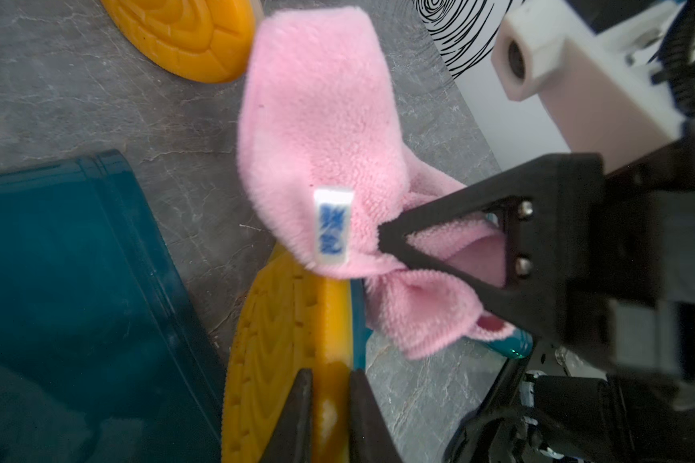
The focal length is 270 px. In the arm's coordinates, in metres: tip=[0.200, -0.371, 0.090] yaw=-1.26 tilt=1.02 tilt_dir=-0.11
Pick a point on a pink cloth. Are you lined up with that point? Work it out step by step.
Pink cloth: at (319, 129)
Where the gripper would land if lowered vertically: (252, 368)
Error right in the picture ≈ -0.014 m (as if seen from straight overhead; perspective puts the point's pixel right of the landing spot)
Error up in the picture ≈ 0.087 m
Picture right, in the arm's axes = (cos(yaw), sin(yaw)) = (cos(-1.26), sin(-1.26)) = (0.306, -0.952)
Picture up, in the arm's axes = (-sin(yaw), cos(yaw)) = (0.952, 0.306)
Move = error right * picture right + error up * picture up = -0.014 * (0.306, -0.952) + 0.087 * (0.952, 0.306) = (0.079, 0.040) m
New position = tip + move = (0.200, -0.371) + (0.079, 0.040) = (0.279, -0.331) m
Length of the move = sqrt(0.079^2 + 0.040^2) = 0.089 m
Lined up (within 0.02 m)? 0.089 >= 0.02, so no
